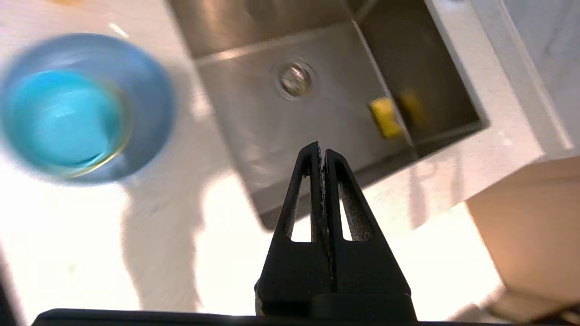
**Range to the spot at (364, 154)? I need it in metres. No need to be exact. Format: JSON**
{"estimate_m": 0.74}

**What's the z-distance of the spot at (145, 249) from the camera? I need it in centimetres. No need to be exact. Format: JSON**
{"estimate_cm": 36}

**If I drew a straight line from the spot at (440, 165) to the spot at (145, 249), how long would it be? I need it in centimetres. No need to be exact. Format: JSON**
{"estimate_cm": 48}

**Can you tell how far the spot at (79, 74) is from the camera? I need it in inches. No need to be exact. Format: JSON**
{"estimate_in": 15}

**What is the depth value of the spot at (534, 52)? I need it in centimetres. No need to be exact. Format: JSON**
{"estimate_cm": 58}

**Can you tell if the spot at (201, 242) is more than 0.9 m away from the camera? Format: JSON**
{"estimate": false}

